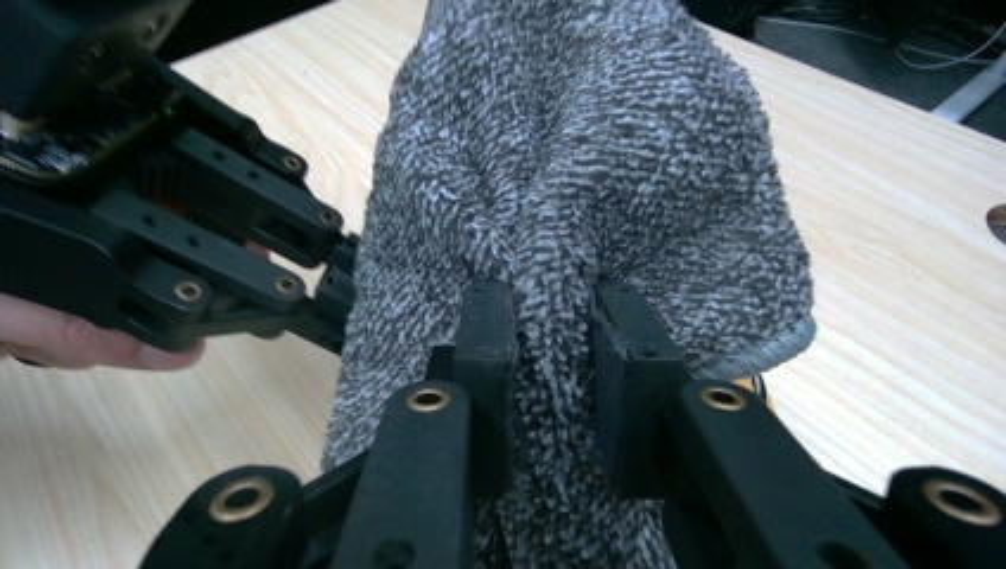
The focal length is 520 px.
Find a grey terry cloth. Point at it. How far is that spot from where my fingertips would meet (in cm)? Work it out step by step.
Where the fingertips would meet: pixel (542, 314), depth ≈ 11.2 cm
Grey terry cloth: pixel (570, 152), depth ≈ 9.8 cm
Ahead = object depth - fingertip depth = 9.8 - 11.2 = -1.4 cm
Right of the fingertips ≈ 0.4 cm
Down from the fingertips ≈ -3.1 cm
Total distance = sqrt(ahead^2 + right^2 + down^2) = sqrt((-1.4)^2 + 0.4^2 + (-3.1)^2) = 3.4 cm
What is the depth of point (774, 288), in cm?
9.7
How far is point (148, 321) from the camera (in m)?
0.122
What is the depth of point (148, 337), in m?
0.122
